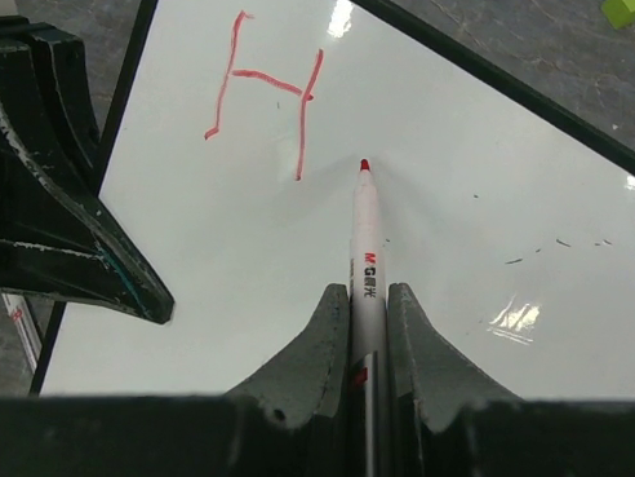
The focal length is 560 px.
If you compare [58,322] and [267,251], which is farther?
[58,322]

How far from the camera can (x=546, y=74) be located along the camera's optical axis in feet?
1.452

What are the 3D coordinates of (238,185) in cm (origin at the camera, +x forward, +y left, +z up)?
(21.5, 2.9, 2.0)

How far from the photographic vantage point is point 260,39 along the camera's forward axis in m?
0.189

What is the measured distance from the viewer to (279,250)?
0.721 feet

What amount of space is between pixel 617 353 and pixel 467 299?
0.056 meters

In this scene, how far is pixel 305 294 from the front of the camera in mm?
224

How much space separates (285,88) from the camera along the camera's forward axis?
19.3 cm

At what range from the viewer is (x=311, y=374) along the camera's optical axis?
3.44 inches

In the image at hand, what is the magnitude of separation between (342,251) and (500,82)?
3.27 inches

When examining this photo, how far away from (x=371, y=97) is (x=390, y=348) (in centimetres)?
10.8

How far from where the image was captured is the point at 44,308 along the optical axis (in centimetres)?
37.1

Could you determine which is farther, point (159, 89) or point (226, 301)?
point (226, 301)

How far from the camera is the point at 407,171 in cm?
19.0

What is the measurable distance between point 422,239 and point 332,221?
34 mm

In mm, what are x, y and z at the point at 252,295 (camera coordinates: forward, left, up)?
(233, 26, -23)

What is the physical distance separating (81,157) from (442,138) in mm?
151

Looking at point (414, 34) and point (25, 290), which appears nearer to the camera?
point (414, 34)

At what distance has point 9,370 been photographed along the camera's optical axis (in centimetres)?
36.2

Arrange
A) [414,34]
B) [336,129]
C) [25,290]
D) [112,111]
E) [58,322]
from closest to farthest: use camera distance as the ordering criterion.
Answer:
[414,34], [336,129], [112,111], [25,290], [58,322]

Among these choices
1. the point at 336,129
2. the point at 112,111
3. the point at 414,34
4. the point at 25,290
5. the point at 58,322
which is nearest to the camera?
the point at 414,34

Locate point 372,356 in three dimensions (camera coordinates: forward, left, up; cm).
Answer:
(9.9, -1.0, -2.1)

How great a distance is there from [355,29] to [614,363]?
0.147 m
